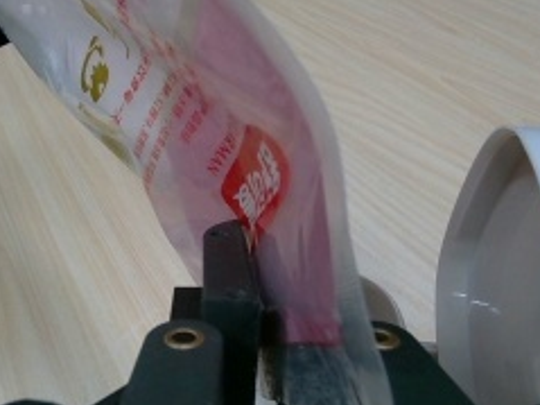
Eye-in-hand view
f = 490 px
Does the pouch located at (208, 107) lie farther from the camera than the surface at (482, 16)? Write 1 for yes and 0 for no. 0
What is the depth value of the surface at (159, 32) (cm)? That's 10.1 cm.
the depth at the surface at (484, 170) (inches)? It's roughly 5.2 in from the lens.
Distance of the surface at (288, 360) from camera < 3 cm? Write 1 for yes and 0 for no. 0
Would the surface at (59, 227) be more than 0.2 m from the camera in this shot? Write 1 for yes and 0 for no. 1
